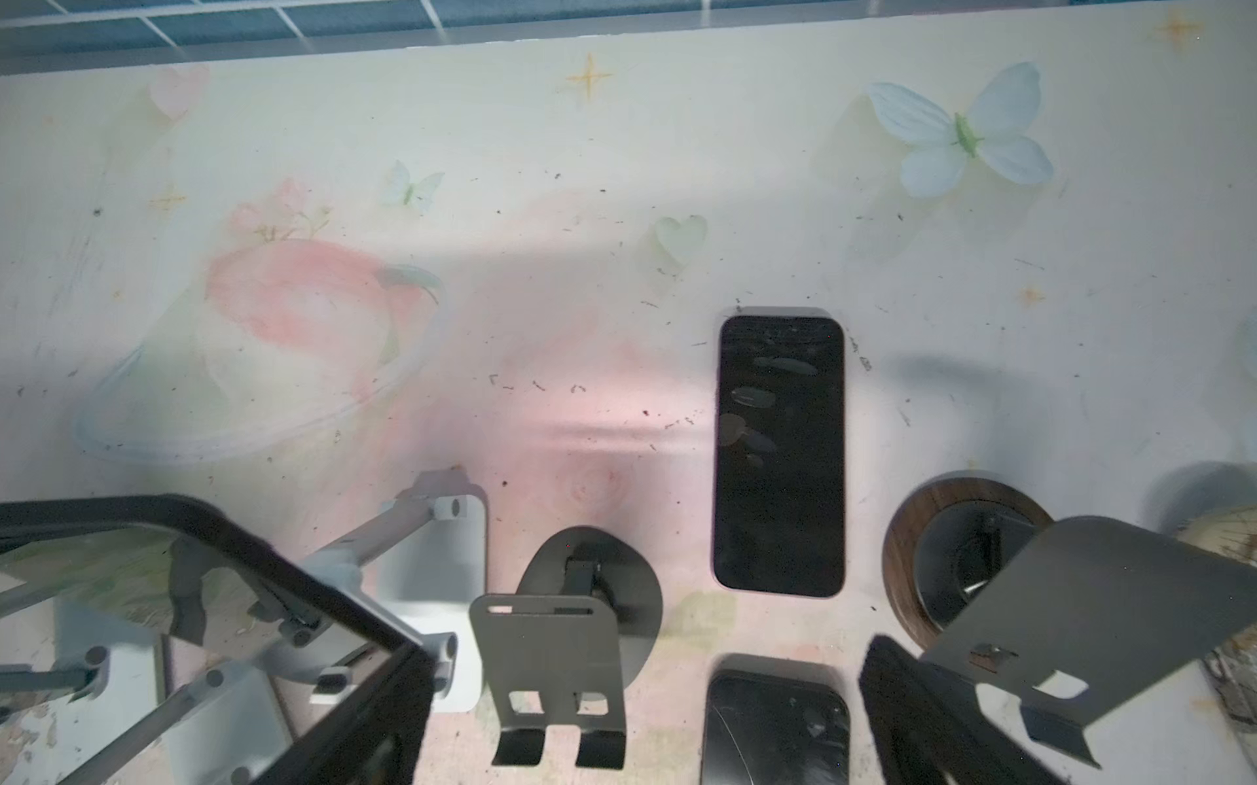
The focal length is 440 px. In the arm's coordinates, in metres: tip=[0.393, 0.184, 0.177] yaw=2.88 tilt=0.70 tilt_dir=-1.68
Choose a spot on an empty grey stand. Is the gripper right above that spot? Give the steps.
Empty grey stand: pixel (550, 664)
Where the gripper would land: (671, 572)
Gap right in the image ≈ -0.047 m
Gap up in the image ≈ -0.026 m
Image right, in the arm's axes = (cos(yaw), sin(yaw)) = (cos(2.88), sin(2.88)) = (-0.966, 0.259)
Image up, in the arm's axes = (-sin(yaw), cos(yaw)) = (-0.259, -0.966)
Move = gap right × image right + gap up × image up = -0.047 × (-0.966, 0.259) + (-0.026) × (-0.259, -0.966) = (0.052, 0.013) m
New position = tip + move = (0.393, 0.184) + (0.052, 0.013) = (0.445, 0.197) m
Length of the move = √(0.052² + 0.013²) = 0.054 m
Lined up (within 0.02 m)? 0.054 ≥ 0.02, so no
